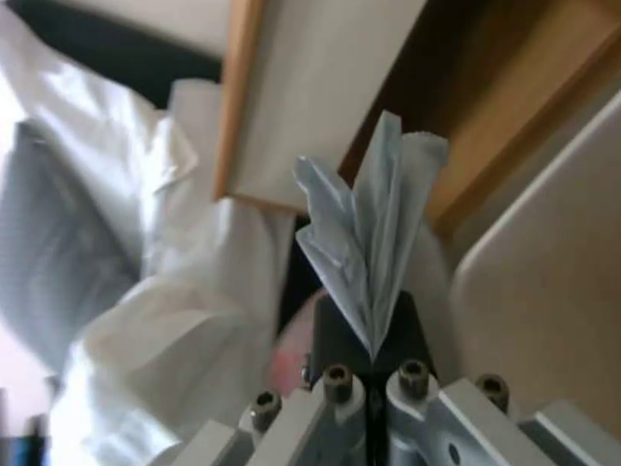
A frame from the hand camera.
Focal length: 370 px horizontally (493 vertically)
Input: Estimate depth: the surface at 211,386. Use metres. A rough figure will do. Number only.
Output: 0.47
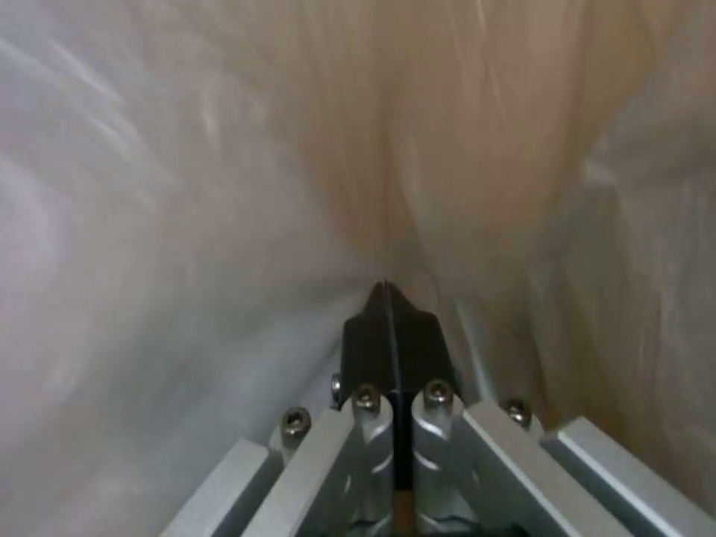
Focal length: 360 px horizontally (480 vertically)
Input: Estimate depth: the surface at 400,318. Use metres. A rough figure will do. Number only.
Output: 0.12
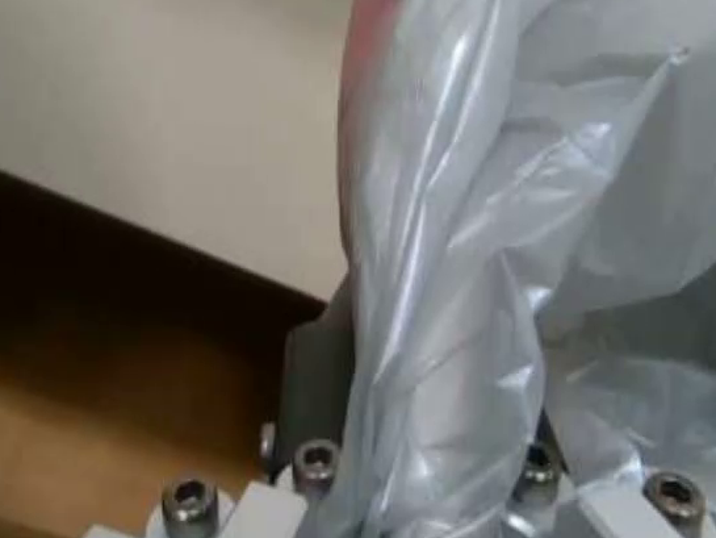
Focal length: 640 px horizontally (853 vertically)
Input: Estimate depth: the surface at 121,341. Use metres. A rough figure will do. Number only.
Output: 0.55
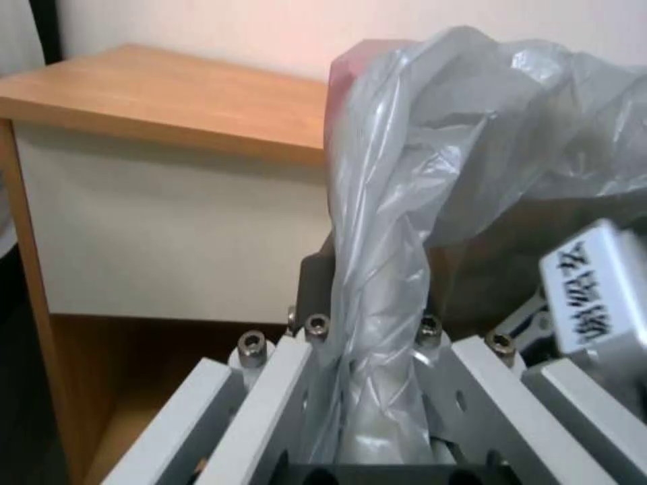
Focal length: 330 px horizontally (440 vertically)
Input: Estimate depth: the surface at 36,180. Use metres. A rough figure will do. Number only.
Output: 0.26
